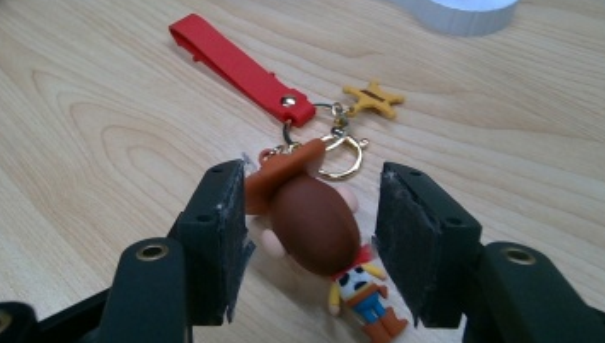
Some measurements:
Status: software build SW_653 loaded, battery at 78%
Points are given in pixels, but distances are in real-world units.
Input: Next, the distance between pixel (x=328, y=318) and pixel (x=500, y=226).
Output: About 0.075 m.
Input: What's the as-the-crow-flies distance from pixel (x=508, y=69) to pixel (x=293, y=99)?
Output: About 0.114 m.
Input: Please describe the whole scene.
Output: A small cowboy figure with a brown hat lies on a light wood-grain surface, attached to a red strap and a yellow star charm. Two black gripper fingers are on either side of the figure. Part of a round white object shows at the top right.
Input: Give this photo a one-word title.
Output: Keychain
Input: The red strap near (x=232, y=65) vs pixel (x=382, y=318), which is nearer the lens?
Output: Pixel (x=382, y=318).
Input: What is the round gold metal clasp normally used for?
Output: It is used to clip something onto keys or a bag.
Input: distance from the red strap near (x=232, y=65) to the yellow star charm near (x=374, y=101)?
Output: About 0.075 m.
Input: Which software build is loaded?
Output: SW_653
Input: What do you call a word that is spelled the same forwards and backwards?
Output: A palindrome
